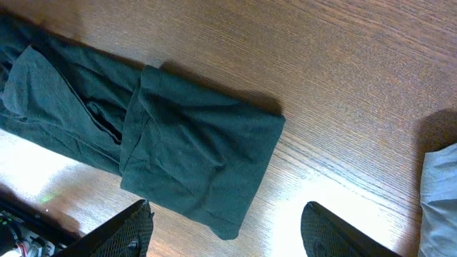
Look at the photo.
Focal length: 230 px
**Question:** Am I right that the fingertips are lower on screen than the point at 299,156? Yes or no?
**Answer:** Yes.

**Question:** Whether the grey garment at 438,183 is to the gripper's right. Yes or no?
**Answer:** Yes.

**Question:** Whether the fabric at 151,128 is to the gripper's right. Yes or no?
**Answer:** No.

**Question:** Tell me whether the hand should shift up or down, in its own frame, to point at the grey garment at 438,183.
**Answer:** It's down.

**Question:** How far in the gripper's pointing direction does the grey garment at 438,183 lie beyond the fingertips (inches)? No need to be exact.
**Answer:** Around 5 inches to go.

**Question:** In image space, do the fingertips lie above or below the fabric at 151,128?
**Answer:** The fingertips appear below the fabric at 151,128 in the photo.

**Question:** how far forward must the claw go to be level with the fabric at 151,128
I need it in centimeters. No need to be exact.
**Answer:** Approximately 21 centimeters.

